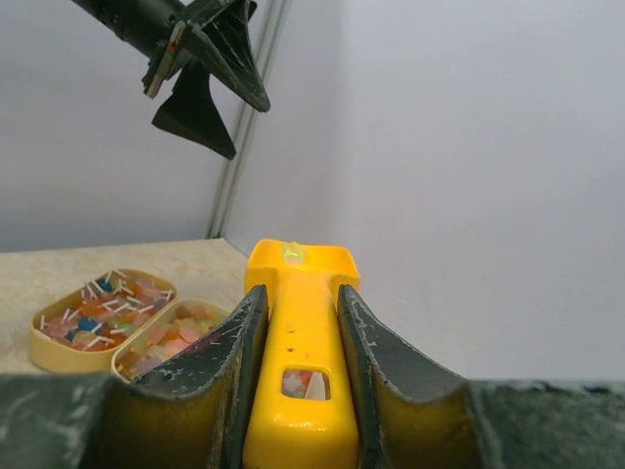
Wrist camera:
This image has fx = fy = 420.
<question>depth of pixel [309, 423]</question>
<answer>~8.5 centimetres</answer>
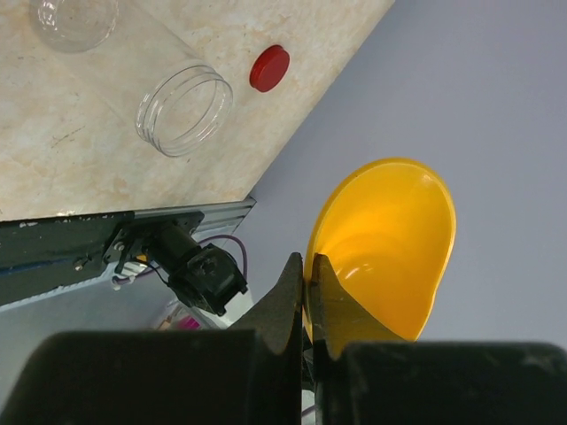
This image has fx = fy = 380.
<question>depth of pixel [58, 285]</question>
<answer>~48.5 centimetres</answer>
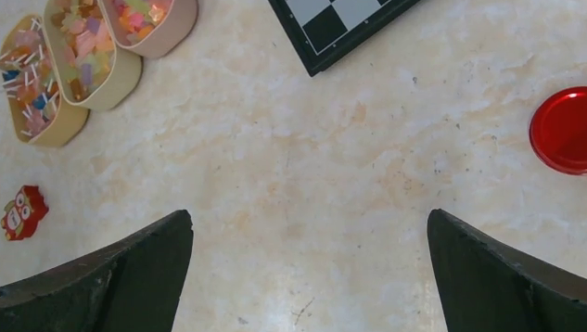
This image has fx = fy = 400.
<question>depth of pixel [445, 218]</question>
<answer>~12.9 centimetres</answer>
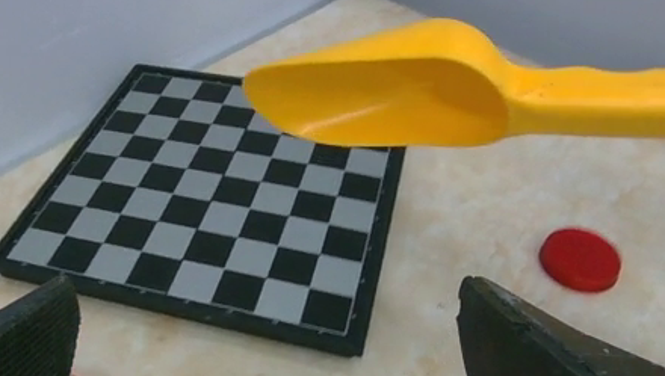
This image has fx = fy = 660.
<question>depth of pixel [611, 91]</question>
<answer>~26.6 centimetres</answer>
